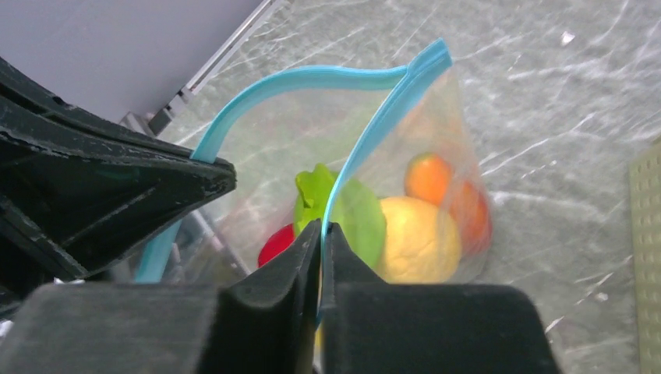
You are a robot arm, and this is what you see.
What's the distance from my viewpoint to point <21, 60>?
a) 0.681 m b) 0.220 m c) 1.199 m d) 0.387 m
d
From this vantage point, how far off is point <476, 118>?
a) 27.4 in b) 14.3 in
b
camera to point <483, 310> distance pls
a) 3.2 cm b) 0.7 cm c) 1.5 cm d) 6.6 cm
a
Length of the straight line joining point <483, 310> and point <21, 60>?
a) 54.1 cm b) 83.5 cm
a
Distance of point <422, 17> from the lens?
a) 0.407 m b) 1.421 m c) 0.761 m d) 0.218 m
a
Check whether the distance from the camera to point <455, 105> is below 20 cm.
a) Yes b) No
b
